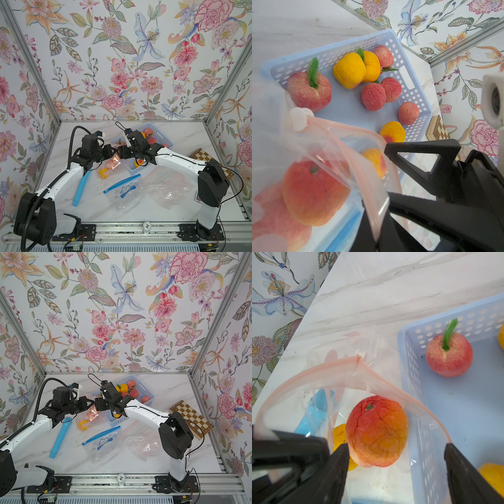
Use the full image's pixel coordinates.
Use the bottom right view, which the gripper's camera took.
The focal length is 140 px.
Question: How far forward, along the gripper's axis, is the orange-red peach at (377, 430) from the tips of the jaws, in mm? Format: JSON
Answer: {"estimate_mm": 27}

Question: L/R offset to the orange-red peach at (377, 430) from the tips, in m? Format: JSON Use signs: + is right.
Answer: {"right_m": -0.017}

